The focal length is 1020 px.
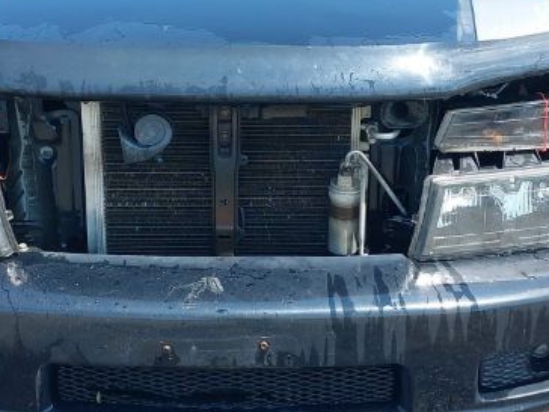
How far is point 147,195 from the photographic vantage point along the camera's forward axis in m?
2.38

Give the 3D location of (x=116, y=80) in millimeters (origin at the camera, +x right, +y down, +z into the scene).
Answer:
(-330, -262, 2127)

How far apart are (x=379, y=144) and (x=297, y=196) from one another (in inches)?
9.0

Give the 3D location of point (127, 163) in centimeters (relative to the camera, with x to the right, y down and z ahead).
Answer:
(-34, -10, 235)

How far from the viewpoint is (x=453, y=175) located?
2.25 metres

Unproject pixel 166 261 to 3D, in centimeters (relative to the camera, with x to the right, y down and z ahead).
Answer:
(-24, 12, 227)

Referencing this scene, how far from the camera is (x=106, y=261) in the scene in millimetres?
2277

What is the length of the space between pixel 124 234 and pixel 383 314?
2.16 feet

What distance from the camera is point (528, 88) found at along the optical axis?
2.36m

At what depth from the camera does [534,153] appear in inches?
92.5

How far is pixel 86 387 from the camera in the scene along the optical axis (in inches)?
90.8

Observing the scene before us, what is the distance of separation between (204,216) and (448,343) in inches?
25.1

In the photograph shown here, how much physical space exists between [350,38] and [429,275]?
54cm

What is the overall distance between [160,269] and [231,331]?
0.75ft

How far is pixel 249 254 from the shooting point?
245 cm

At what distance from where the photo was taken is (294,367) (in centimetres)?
219

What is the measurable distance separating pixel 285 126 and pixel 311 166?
11 cm

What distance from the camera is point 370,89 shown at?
2.12m
